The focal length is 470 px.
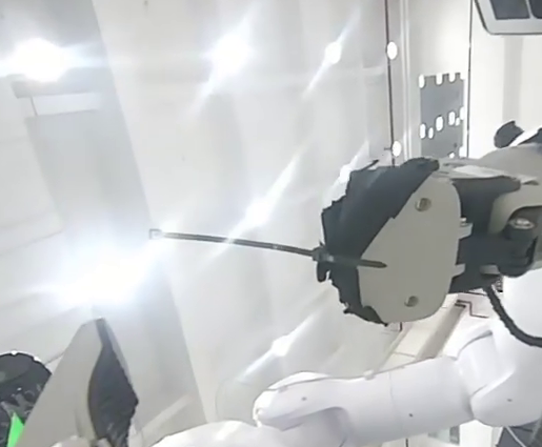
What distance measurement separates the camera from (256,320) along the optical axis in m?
5.878

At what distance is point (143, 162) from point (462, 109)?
5.004 metres

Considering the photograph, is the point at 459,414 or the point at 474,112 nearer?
the point at 459,414

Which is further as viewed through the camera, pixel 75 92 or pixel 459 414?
pixel 75 92

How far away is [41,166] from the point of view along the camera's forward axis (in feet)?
15.308

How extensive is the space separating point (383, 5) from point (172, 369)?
6221mm

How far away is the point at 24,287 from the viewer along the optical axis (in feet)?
14.914

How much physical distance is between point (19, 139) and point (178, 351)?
254.3cm

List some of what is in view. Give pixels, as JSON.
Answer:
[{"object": "tie", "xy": [234, 244]}]

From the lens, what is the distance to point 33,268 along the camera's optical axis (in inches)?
180.69

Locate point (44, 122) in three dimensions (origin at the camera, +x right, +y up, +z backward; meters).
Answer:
(-1.960, 0.840, -4.706)

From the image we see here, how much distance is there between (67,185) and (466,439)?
224.76 inches

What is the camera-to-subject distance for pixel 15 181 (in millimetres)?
4524

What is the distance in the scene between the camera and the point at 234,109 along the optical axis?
5903 mm

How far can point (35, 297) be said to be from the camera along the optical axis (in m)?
4.596

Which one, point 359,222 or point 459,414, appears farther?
point 459,414

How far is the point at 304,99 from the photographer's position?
663.8 centimetres

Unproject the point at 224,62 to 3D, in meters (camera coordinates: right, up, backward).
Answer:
(-0.460, 1.779, -5.806)
